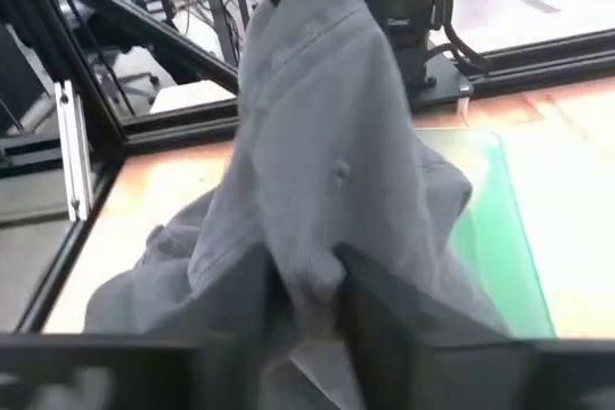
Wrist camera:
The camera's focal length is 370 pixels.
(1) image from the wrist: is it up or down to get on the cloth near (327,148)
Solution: up
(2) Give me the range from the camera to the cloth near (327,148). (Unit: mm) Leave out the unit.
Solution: 100
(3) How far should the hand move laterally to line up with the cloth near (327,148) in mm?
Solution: right: 5
